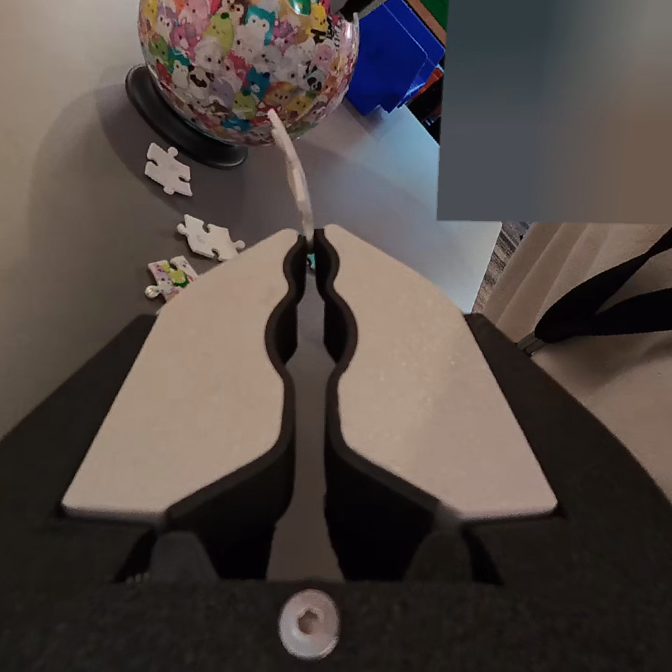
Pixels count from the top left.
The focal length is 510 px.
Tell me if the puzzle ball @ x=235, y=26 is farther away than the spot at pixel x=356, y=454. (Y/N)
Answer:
Y.
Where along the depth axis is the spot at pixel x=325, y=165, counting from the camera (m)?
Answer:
I'd estimate 0.437 meters.
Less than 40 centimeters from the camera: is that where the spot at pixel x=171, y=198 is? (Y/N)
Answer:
Y.
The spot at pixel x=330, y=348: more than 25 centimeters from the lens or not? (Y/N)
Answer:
N.
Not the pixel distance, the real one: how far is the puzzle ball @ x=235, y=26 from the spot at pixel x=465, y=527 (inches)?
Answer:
That's roughly 9.7 inches.
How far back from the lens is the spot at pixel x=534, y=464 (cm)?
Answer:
That's 7.2 centimeters.
